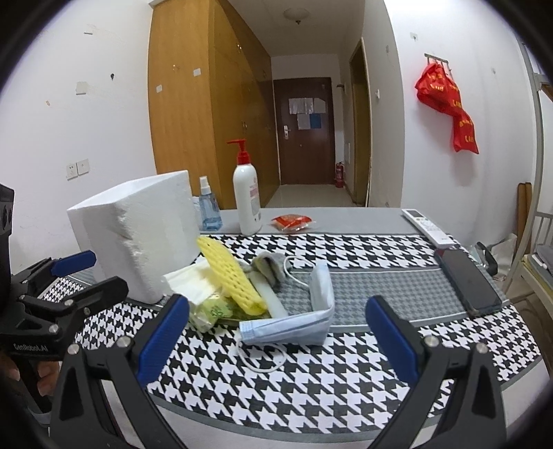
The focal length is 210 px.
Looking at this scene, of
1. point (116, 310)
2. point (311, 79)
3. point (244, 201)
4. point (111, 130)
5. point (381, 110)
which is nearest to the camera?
point (116, 310)

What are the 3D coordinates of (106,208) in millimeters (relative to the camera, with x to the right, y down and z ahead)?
(-209, -32, 196)

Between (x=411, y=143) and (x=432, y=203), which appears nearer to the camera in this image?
(x=411, y=143)

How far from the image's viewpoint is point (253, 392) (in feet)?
0.51

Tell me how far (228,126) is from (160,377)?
1769mm

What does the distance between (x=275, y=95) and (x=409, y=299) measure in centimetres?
398.2

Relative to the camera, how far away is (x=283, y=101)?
326.9cm

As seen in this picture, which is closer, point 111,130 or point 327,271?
point 327,271

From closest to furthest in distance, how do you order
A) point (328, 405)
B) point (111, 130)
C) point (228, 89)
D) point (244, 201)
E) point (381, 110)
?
point (328, 405) → point (244, 201) → point (111, 130) → point (381, 110) → point (228, 89)

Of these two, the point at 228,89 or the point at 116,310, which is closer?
the point at 116,310

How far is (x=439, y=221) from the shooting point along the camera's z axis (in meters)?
1.19

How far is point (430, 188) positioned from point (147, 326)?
1546mm

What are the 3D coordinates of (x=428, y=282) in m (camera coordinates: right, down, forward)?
(0.234, 0.073, 0.259)

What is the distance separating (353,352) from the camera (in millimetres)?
185

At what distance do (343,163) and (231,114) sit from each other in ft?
8.38

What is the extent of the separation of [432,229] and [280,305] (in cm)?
36.6

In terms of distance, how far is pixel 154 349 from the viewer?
66 millimetres

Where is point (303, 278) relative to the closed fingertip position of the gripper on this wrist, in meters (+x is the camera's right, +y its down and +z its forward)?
(0.038, 0.028, 0.178)

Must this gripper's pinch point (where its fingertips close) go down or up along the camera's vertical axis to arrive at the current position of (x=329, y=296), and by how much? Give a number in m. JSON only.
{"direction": "down", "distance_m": 0.026}

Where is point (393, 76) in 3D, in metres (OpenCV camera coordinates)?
(0.783, -1.062, 0.952)

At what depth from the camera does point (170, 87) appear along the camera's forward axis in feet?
3.88

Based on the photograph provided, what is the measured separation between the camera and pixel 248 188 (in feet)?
1.34

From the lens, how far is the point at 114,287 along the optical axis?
11.0 cm

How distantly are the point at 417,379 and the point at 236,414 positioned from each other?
0.16 metres

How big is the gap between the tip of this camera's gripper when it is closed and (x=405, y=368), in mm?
87

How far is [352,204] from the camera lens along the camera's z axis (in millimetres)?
2778

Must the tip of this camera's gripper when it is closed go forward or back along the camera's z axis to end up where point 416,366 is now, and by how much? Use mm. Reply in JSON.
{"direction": "back", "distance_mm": 76}
